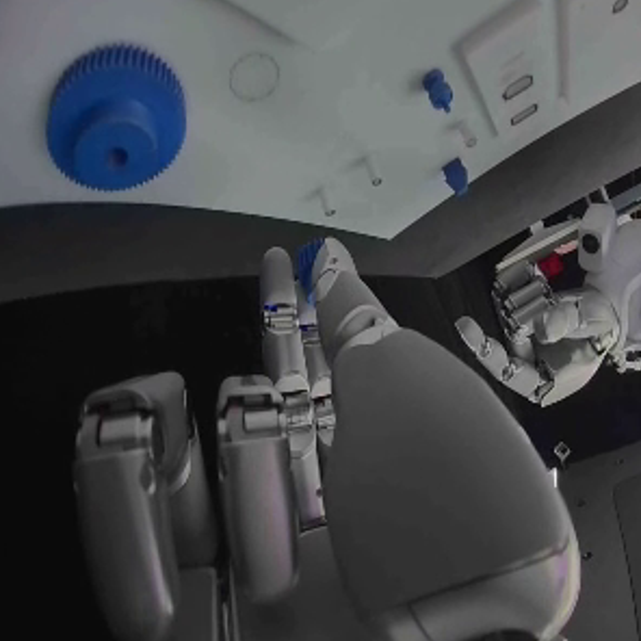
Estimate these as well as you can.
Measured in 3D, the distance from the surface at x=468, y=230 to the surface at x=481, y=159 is 22.6 cm.
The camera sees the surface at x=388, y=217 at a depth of 30.2 cm.
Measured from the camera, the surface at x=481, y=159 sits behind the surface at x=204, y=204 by 5.4 cm.
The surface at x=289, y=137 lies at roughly 15.9 cm from the camera.
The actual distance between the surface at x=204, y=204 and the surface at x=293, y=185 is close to 6.2 cm.
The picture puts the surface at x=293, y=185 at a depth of 20.2 cm.
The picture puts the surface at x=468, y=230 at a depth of 44.2 cm.
